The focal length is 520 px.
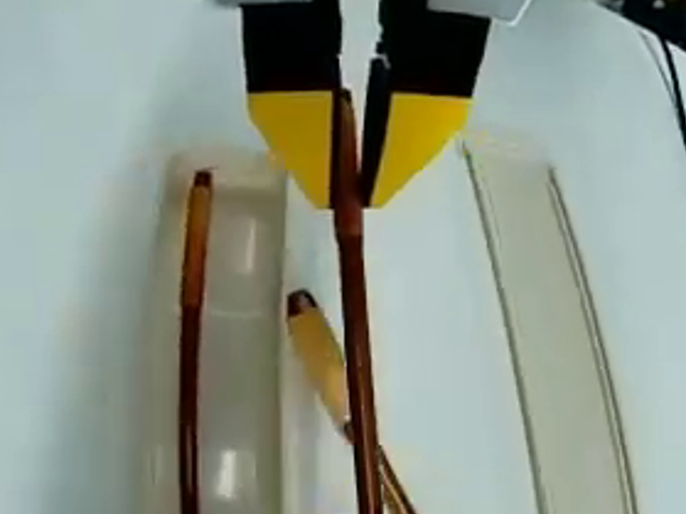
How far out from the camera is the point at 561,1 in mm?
421

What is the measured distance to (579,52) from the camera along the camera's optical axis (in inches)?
14.84

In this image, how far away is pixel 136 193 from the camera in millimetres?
219

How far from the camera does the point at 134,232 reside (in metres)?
0.209

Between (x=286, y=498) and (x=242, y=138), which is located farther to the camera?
(x=242, y=138)

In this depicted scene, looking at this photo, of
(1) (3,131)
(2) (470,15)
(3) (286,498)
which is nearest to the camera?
(2) (470,15)

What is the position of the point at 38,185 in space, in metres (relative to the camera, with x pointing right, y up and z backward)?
(-0.139, 0.034, -0.207)

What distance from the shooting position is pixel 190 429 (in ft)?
0.573

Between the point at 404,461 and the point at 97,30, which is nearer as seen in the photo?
the point at 404,461

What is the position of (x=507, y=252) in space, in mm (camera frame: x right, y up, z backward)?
(83, 3, -253)

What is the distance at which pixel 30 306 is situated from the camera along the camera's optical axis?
0.599ft

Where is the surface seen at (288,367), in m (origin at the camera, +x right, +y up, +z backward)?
(-0.021, -0.043, -0.198)

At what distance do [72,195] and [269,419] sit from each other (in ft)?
0.429

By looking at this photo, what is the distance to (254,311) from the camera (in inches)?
8.08

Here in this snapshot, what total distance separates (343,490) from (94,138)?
0.632ft

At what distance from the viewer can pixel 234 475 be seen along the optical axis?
17.3 cm

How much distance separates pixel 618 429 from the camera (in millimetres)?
220

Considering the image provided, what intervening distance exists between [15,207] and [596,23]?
48.7 cm

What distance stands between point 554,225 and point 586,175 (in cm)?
5.8

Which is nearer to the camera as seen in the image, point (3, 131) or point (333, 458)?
point (333, 458)

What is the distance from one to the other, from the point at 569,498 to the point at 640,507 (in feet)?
0.148

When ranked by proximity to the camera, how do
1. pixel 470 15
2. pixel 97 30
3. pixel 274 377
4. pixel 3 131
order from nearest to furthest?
pixel 470 15
pixel 274 377
pixel 3 131
pixel 97 30

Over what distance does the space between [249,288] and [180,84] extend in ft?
0.401
